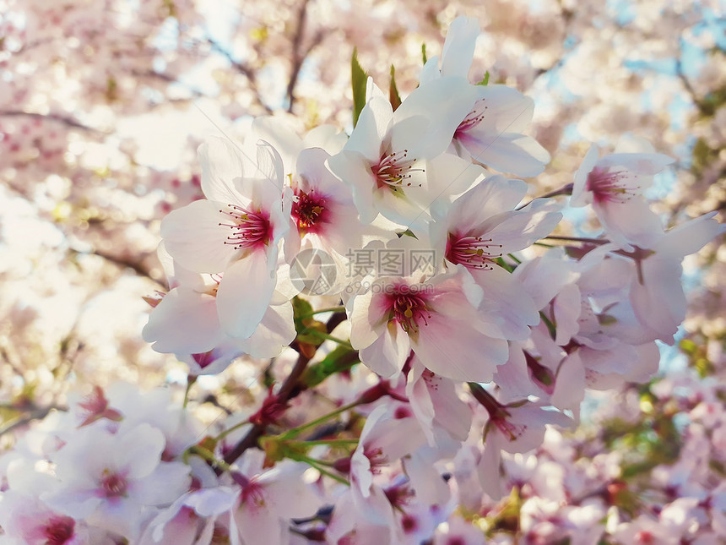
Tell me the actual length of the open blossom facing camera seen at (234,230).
0.035 metres
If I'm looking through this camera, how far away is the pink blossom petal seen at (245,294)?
0.115 metres
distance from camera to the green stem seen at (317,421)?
0.146 metres
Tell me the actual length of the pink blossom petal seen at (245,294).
0.016 metres
